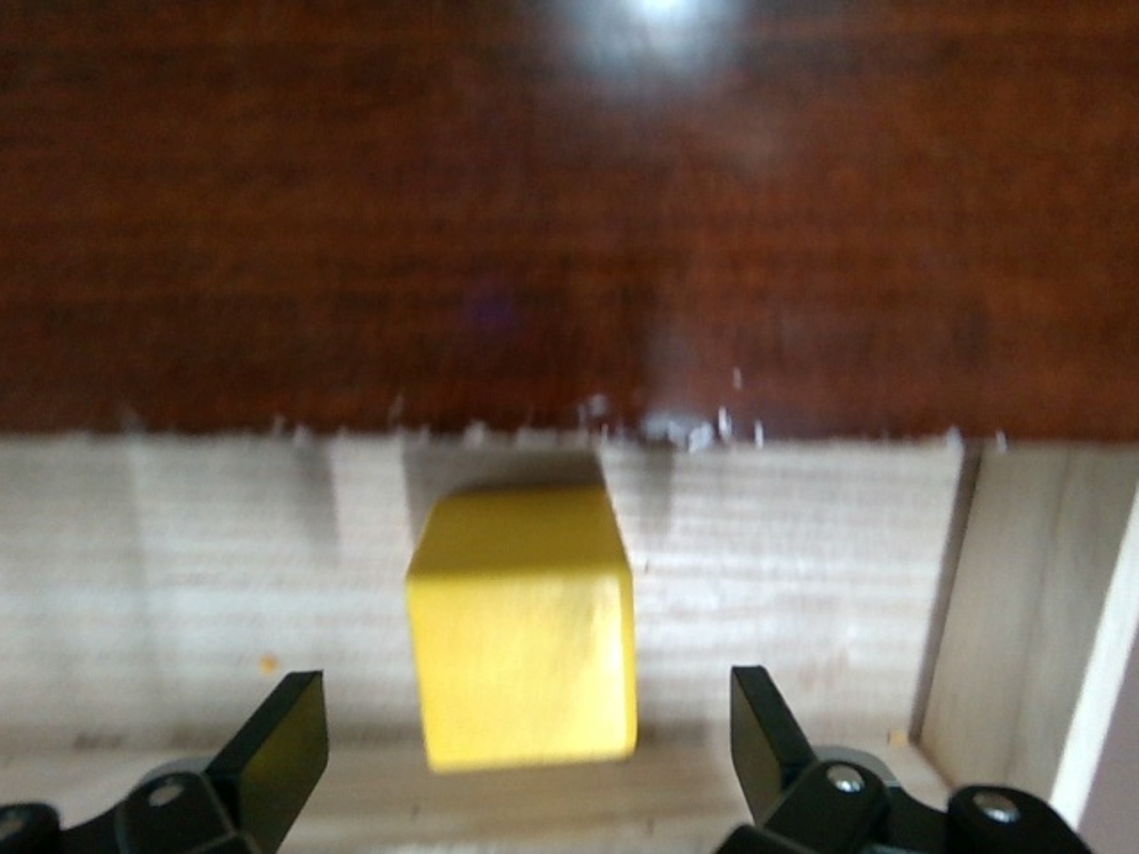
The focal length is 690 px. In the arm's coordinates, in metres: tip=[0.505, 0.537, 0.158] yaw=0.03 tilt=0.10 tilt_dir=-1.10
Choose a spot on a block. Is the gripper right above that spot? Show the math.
Block: at (522, 623)
Where the gripper would land: (528, 680)
Offset right in the image ~ -0.001 m
Offset up in the image ~ 0.021 m
Image right, in the arm's axes = (cos(yaw), sin(yaw)) = (cos(0.03), sin(0.03)) = (1.000, 0.030)
Image up, in the arm's axes = (-sin(yaw), cos(yaw)) = (-0.030, 1.000)
Move = offset right * image right + offset up * image up = -0.001 * (1.000, 0.030) + 0.021 * (-0.030, 1.000) = (-0.002, 0.021) m
Goal = tip + move = (0.505, 0.537) + (-0.002, 0.021) = (0.503, 0.558) m
Distance to move = sqrt((-0.002)**2 + 0.021**2) = 0.021 m
Lined up (within 0.02 m)? 0.021 >= 0.02, so no
